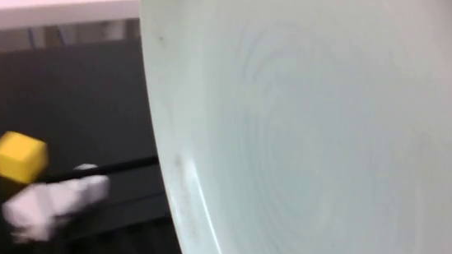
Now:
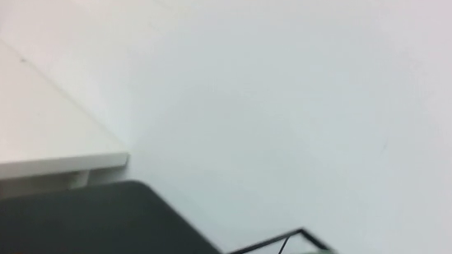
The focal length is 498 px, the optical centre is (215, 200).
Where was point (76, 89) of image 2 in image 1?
out of view
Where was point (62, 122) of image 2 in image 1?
out of view
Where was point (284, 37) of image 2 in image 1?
out of view
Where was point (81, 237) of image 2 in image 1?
[50, 109]
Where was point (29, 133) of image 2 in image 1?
out of view
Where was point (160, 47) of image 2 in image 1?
out of view
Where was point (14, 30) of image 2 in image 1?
out of view
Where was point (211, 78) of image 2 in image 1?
out of view
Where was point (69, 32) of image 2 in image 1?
out of view
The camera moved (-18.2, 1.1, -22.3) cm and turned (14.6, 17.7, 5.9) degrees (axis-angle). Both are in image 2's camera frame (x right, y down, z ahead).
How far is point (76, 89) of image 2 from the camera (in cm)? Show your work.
Match in image 1: out of view, so can't triangulate
Depth by eye: about 110.6 cm
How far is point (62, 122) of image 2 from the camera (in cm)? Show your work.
Match in image 1: out of view, so can't triangulate
Depth by eye: about 102.6 cm
